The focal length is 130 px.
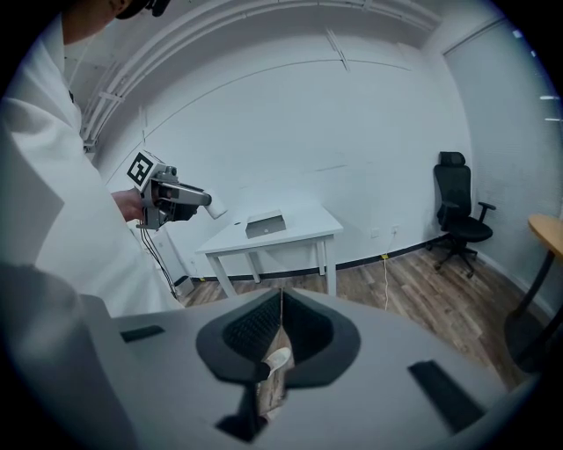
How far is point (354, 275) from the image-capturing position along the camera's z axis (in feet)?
3.935

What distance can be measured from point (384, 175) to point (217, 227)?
1.721m

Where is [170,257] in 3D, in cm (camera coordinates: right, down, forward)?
(-137.5, 40.7, 132.7)

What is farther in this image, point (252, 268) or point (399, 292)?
point (252, 268)

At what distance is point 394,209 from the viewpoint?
1.113 metres

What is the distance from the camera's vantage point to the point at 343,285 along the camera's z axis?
113.1cm

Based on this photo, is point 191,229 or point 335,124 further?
point 191,229

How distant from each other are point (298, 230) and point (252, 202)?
2.146 feet

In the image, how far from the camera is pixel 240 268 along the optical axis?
141.9cm

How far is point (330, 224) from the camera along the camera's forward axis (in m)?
0.686

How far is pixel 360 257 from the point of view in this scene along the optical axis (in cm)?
129.7

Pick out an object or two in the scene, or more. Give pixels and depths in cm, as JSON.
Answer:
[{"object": "walls", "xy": [351, 148], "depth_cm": 99.1}]

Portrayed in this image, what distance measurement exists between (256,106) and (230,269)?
5.488 ft

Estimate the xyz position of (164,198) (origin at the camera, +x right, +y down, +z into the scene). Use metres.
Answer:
(-0.228, -0.050, 0.207)

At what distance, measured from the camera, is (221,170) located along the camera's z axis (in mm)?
1131

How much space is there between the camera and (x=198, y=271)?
149.5 centimetres

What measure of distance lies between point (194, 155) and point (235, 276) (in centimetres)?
138.9

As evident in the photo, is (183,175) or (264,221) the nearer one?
(264,221)
